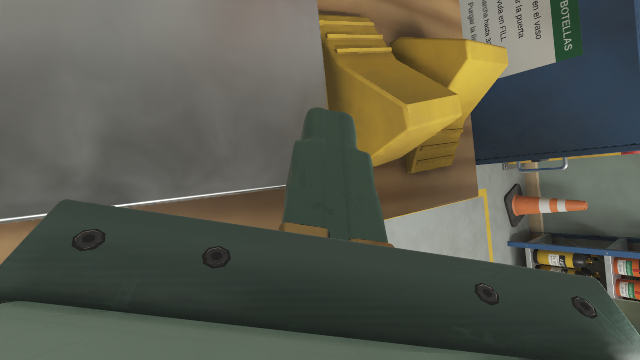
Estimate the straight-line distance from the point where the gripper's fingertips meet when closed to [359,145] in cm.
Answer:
25.1

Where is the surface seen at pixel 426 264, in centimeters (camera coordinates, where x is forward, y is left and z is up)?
(6.8, -2.1, -1.7)

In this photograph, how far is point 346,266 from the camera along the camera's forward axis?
0.063 metres

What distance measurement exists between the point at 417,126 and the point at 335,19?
0.184 meters

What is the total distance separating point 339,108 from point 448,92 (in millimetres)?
128

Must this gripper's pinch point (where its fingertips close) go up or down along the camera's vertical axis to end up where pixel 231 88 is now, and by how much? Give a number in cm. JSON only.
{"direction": "up", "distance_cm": 6.1}

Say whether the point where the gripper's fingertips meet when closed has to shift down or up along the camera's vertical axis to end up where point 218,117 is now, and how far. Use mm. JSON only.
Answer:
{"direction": "up", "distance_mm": 33}

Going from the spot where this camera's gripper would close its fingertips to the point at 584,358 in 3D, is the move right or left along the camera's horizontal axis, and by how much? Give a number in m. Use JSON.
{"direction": "right", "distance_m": 0.042}

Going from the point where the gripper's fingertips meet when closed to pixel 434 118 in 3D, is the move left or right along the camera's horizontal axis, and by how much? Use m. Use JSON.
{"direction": "right", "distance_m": 0.120}

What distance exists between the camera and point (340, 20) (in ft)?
1.425

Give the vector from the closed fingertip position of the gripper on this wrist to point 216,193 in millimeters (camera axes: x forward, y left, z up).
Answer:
(148, 93, -34)

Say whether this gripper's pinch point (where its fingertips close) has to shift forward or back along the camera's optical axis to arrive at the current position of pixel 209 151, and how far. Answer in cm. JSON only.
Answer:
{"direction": "forward", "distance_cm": 14.6}

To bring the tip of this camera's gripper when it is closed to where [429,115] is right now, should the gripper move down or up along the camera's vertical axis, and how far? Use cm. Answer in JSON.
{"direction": "up", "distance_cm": 4.6}

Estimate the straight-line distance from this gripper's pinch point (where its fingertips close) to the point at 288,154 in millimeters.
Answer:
198

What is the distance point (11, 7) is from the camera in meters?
0.223

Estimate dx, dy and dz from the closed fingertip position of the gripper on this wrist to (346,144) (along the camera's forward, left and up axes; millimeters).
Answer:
(-28, -7, -9)

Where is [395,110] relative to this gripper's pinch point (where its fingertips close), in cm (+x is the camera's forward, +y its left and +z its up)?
(19.7, -7.4, 4.8)

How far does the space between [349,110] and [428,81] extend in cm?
10.6

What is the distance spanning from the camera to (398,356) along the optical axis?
0.051 meters

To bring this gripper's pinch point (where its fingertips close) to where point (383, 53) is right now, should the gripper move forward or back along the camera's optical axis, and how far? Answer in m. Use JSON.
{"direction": "forward", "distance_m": 0.295}
